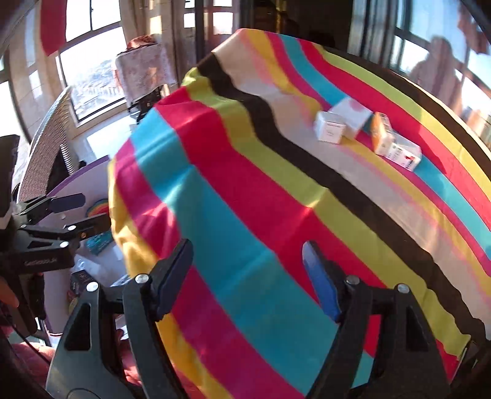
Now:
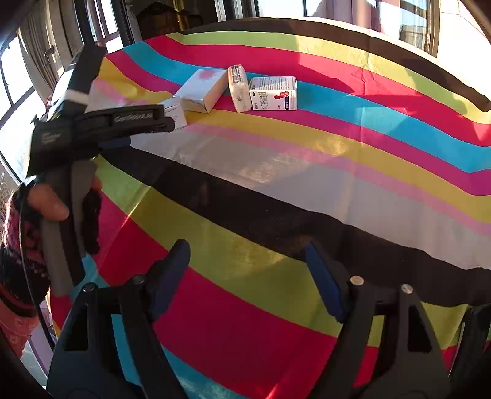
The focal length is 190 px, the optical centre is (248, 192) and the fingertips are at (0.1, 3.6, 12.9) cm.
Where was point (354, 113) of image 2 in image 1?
[442, 190]
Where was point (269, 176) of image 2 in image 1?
[405, 219]
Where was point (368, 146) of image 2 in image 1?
[446, 218]
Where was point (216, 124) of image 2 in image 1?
[362, 156]
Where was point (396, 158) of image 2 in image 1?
[457, 232]
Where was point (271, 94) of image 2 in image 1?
[404, 153]
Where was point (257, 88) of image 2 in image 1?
[398, 144]
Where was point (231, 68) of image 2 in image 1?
[380, 115]
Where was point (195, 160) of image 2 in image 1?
[357, 182]
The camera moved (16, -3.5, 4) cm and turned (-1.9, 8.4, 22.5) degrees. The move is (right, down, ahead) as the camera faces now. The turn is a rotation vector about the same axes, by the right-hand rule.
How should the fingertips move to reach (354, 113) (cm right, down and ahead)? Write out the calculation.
Same point in image 1: (442, 190)
Lens distortion: too large to triangulate
Estimated depth ~ 23.4 cm
Right of the camera ~ 16.0 cm
Down from the camera ~ -11.8 cm
From the fingertips = (right, down, depth) - fingertips = (16.0, -11.8, 23.4) - (0.1, 3.6, 12.9) = (15.9, -15.4, 10.5) cm
Between the fingers? no
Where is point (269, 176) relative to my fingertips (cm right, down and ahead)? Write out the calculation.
Same point in image 1: (405, 219)
Lens distortion: too large to triangulate
Estimated depth ~ 18.1 cm
Right of the camera = (x - centre x) * depth / focal length = (269 - 248) * 18.1 / 190 = 2.0 cm
Down from the camera = (y - centre y) * depth / focal length = (176 - 192) * 18.1 / 190 = -1.5 cm
From the fingertips = (right, down, depth) - fingertips = (2.0, -1.5, 18.1) - (0.1, 3.6, 12.9) = (1.9, -5.1, 5.2) cm
Between the fingers? no
